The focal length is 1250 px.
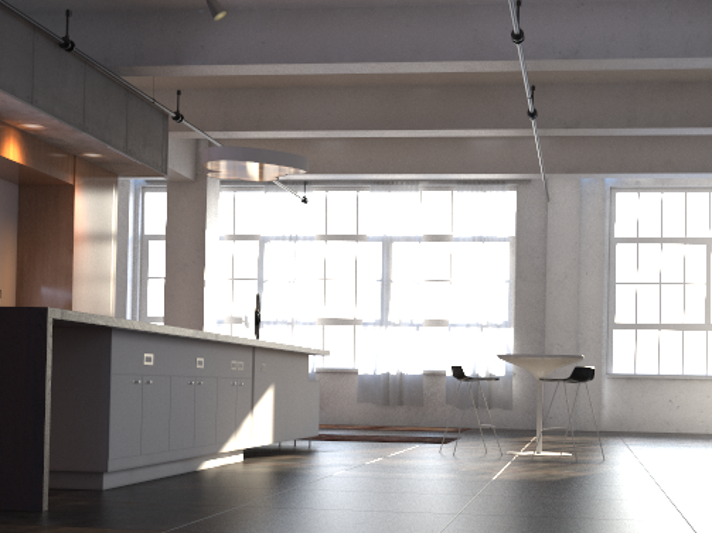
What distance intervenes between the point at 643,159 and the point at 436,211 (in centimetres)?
418

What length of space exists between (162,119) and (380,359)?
7482 mm

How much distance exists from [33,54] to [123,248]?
10442 mm

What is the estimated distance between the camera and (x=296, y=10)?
1139 cm

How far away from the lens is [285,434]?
438 inches

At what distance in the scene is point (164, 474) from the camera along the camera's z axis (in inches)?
319

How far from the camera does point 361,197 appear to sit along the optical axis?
1995cm

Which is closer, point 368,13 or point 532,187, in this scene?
point 368,13

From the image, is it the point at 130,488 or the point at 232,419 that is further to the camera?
the point at 232,419

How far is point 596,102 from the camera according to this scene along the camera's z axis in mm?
13718

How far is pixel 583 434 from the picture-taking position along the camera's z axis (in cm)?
1720

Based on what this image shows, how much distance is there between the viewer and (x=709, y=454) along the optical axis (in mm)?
12353

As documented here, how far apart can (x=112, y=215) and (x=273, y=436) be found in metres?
3.35

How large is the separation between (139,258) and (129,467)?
13.4m

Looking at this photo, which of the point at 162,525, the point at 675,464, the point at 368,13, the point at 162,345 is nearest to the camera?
the point at 162,525

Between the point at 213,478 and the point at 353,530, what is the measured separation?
2.93 m

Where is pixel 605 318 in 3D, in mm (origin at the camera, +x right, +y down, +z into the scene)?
(3829, 803, 19135)

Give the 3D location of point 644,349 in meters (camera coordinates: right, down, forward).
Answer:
(4.44, 1.28, 19.09)

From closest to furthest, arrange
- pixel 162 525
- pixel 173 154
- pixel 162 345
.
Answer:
1. pixel 162 525
2. pixel 162 345
3. pixel 173 154

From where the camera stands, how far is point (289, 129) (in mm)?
14305

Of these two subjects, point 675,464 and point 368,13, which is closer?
point 675,464

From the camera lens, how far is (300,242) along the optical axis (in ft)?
65.4

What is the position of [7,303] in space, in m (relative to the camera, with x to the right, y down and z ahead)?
(-3.21, 0.35, 11.73)
